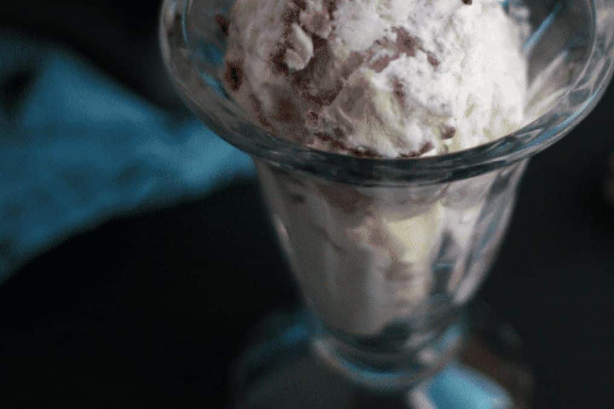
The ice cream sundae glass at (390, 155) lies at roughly 33 cm from the camera.
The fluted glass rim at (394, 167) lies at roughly 32 cm from the camera.
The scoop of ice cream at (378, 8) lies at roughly 33 cm from the camera.
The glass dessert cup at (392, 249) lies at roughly 35 cm from the camera.
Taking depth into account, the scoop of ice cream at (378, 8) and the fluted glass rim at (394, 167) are 3 cm apart.
